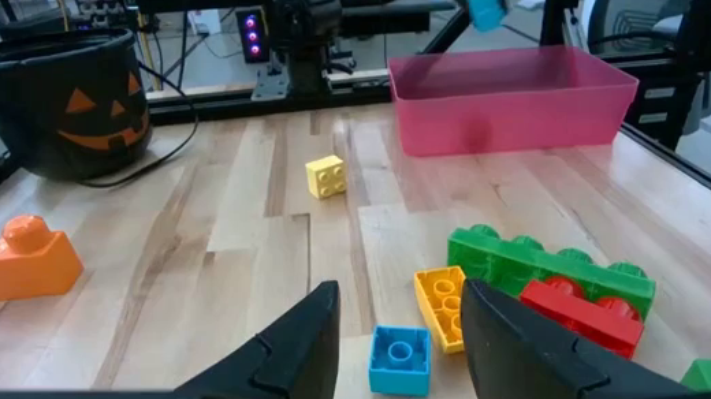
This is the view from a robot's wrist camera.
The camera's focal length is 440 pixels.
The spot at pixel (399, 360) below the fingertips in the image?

Yes.

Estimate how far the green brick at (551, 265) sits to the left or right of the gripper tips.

About 107 millimetres to the right.

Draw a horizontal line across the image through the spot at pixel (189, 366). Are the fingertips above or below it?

In the image, the fingertips are above the spot at pixel (189, 366).

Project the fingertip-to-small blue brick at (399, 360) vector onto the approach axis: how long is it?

Around 97 millimetres to go.

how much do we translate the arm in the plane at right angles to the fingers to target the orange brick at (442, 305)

Just 37 millimetres to the right and 85 millimetres down.

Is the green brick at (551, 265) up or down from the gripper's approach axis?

In the tool frame, pointing straight at the green brick at (551, 265) requires the gripper to move down.

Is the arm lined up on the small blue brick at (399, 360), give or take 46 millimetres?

No.

